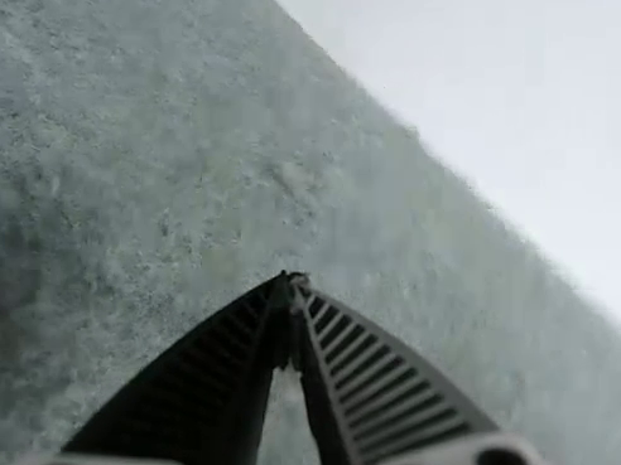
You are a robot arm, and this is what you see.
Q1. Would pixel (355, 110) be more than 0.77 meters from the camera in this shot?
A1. no

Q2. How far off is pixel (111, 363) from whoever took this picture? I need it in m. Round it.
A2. approximately 0.20 meters

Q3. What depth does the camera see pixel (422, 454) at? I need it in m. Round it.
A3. approximately 0.08 meters

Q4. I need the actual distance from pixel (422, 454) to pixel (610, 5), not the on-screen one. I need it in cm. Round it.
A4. approximately 39 centimeters

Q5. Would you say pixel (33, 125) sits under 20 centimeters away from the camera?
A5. no

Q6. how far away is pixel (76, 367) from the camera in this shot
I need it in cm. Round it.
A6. approximately 19 centimeters

